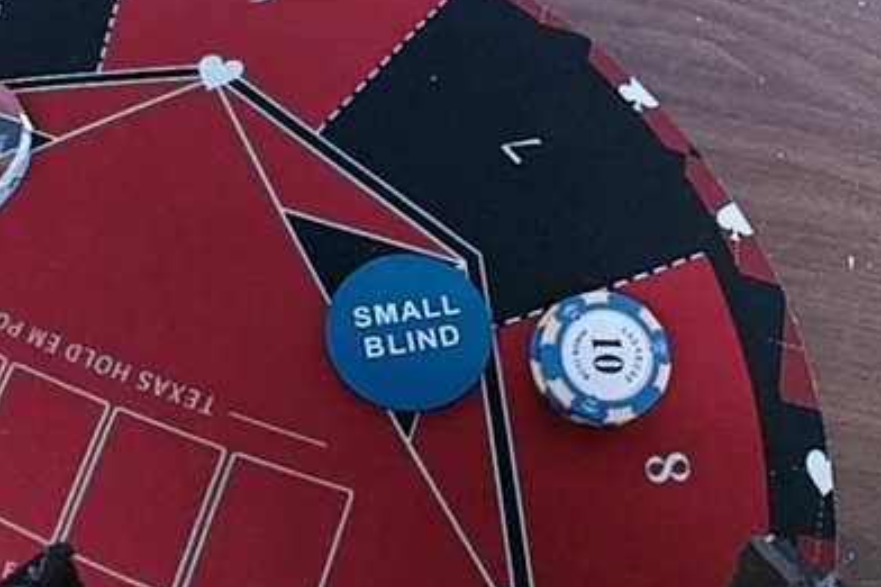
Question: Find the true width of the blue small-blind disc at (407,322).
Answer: 4.8 cm

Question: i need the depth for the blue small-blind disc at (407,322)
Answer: 21.9 cm

